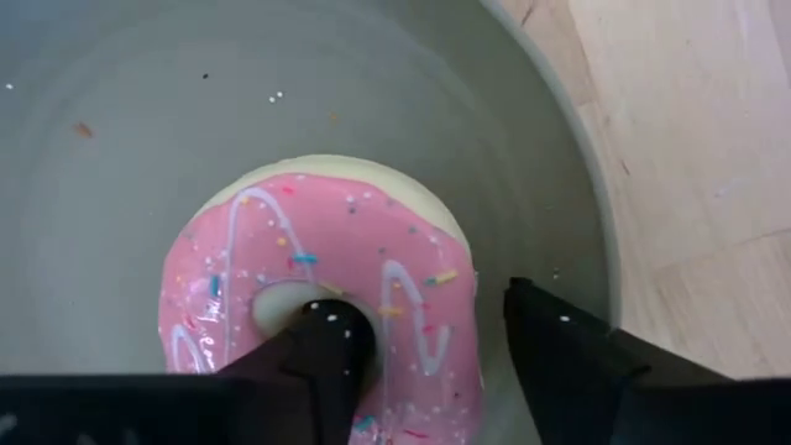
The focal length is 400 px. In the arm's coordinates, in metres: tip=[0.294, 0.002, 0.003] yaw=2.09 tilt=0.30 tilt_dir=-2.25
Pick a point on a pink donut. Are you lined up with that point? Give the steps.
Pink donut: pixel (324, 297)
Spot straight below the gripper: (436, 291)
Error right in the picture ≈ -0.022 m
Error up in the picture ≈ 0.006 m
Picture right, in the arm's axes = (cos(yaw), sin(yaw)) = (cos(2.09), sin(2.09)) = (-0.496, 0.868)
Picture up, in the arm's axes = (-sin(yaw), cos(yaw)) = (-0.868, -0.496)
Move = error right × picture right + error up × picture up = -0.022 × (-0.496, 0.868) + 0.006 × (-0.868, -0.496) = (0.006, -0.022) m
Goal = tip + move = (0.294, 0.002) + (0.006, -0.022) = (0.300, -0.020) m
Distance to move = √(0.006² + (-0.022)²) = 0.023 m
Lined up (within 0.02 m)? 0.023 ≥ 0.02, so no
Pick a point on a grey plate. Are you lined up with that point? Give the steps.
Grey plate: pixel (113, 137)
Spot straight below the gripper: (436, 291)
Error right in the picture ≈ -0.096 m
Error up in the picture ≈ 0.043 m
Picture right, in the arm's axes = (cos(yaw), sin(yaw)) = (cos(2.09), sin(2.09)) = (-0.496, 0.868)
Picture up, in the arm's axes = (-sin(yaw), cos(yaw)) = (-0.868, -0.496)
Move = error right × picture right + error up × picture up = -0.096 × (-0.496, 0.868) + 0.043 × (-0.868, -0.496) = (0.010, -0.105) m
Goal = tip + move = (0.294, 0.002) + (0.010, -0.105) = (0.304, -0.103) m
Distance to move = √(0.010² + (-0.105)²) = 0.105 m
Lined up (within 0.02 m)? 0.105 ≥ 0.02, so no
